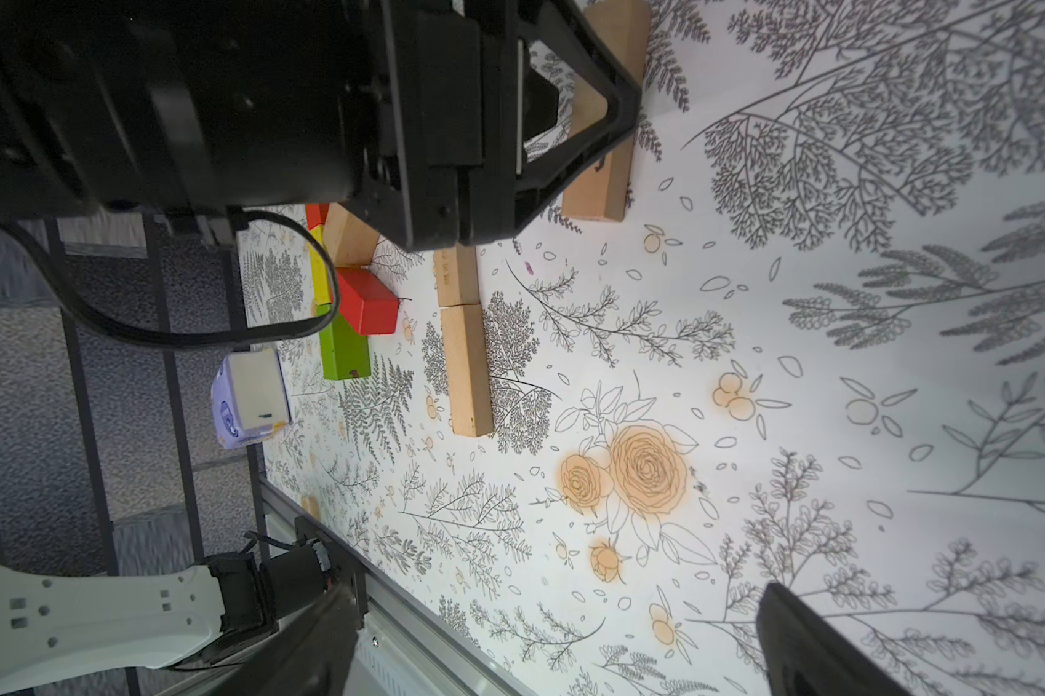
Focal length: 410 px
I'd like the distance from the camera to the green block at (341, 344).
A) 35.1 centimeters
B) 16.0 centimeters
A) 35.1 centimeters
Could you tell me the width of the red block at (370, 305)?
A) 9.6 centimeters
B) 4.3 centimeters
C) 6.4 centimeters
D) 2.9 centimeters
B) 4.3 centimeters
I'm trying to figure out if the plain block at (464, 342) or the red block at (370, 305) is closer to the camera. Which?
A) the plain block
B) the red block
A) the plain block
